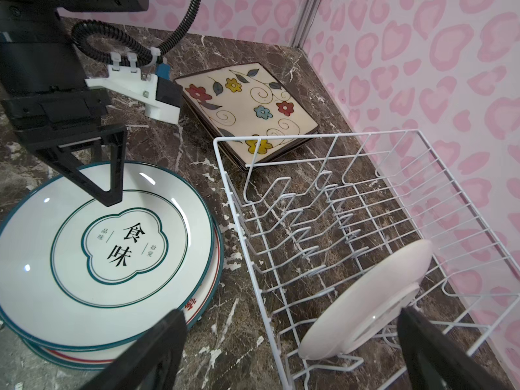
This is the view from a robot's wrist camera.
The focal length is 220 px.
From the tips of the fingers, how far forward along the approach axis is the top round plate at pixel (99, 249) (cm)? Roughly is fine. 14 cm
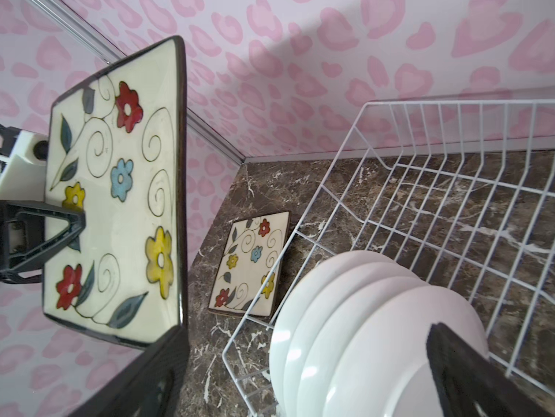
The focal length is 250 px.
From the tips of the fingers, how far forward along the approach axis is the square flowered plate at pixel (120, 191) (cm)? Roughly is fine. 13 cm
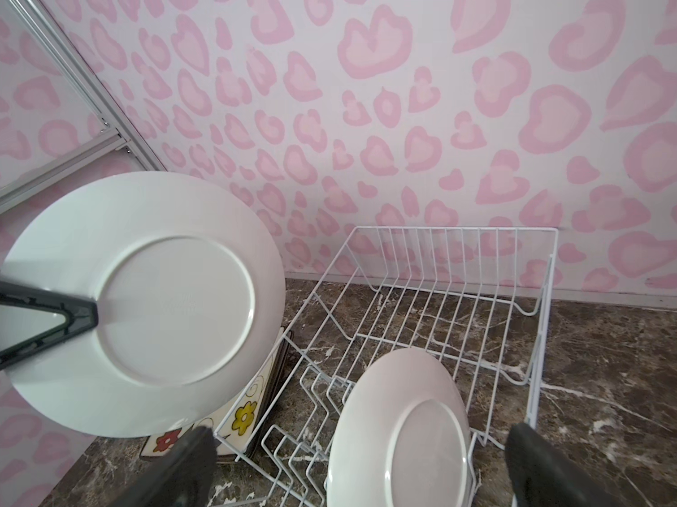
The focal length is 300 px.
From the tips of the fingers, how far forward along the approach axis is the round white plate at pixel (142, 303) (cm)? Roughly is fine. 11 cm
